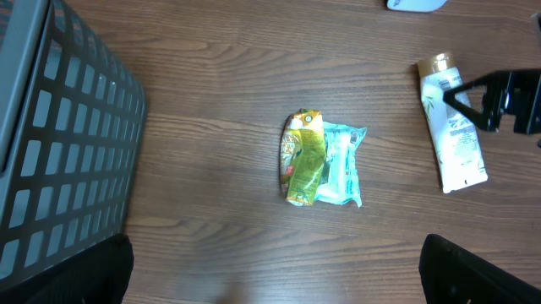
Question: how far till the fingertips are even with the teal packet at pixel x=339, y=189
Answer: roughly 266 mm

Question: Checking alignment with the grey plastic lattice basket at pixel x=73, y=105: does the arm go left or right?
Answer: left

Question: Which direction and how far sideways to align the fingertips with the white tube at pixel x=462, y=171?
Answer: 296 mm to the right

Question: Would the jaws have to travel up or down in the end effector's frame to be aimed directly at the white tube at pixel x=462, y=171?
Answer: down

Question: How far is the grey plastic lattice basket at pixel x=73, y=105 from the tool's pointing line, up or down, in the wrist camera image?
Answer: 7 mm up

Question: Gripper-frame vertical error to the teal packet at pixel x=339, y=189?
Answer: 152 mm down

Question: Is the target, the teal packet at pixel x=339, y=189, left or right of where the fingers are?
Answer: right

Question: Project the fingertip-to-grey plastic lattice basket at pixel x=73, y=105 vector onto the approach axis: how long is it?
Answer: roughly 153 mm

